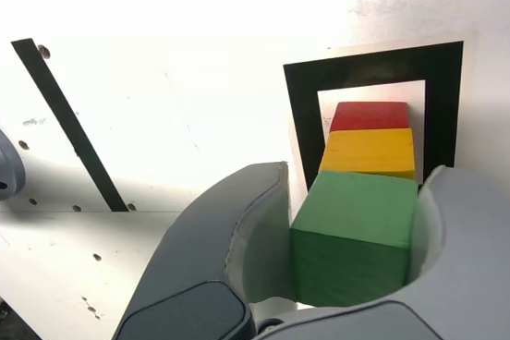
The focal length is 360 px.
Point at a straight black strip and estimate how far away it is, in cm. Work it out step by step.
Position in the image: (70, 126)
Endpoints: (20, 40), (120, 211)
Size in pixels = sqrt((120 - 20)^2 + (211 - 40)^2) = 198 px
True size ≈ 14.9 cm
Depth = focal length * true size / size in pixels = 360 * 14.9 / 198 = 27.1 cm
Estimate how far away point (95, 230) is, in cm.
35.5
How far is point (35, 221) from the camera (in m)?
0.371
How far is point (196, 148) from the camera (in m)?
0.265
